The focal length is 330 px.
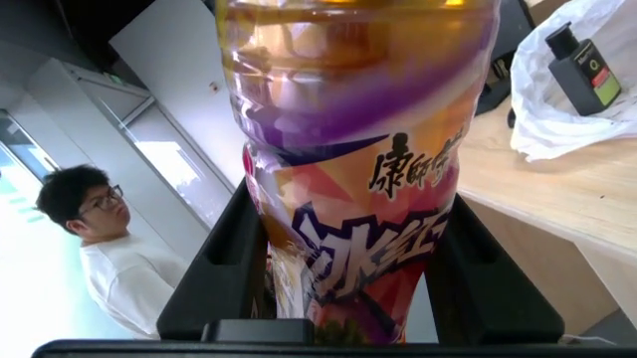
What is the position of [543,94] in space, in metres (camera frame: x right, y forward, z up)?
(0.368, 0.524, 0.139)

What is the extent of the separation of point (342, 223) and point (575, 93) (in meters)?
0.548

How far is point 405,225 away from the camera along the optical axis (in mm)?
78

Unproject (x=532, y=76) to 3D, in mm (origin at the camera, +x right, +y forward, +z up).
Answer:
(354, 529, 171)

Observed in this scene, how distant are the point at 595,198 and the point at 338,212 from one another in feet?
1.246

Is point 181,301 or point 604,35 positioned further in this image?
point 604,35

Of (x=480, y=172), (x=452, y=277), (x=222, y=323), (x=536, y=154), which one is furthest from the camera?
(x=480, y=172)

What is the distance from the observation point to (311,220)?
76 mm

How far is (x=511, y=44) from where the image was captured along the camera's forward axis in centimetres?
73.3

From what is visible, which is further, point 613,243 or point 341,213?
point 613,243

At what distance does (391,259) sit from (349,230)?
17 mm

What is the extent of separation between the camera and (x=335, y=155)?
0.220 ft

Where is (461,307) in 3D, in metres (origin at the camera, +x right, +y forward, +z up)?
(0.034, 0.077, -0.030)

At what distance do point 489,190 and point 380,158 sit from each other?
19.75 inches

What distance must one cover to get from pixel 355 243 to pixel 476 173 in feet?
1.879

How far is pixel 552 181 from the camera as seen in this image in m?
0.403

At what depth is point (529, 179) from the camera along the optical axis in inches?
17.46

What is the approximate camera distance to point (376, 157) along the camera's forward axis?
0.220ft

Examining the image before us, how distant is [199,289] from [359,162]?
1.77 inches

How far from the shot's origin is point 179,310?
0.223ft

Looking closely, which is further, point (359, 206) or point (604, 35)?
point (604, 35)

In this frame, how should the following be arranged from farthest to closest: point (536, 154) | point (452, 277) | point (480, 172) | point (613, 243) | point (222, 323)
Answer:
point (480, 172), point (536, 154), point (613, 243), point (452, 277), point (222, 323)

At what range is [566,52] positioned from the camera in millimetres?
453
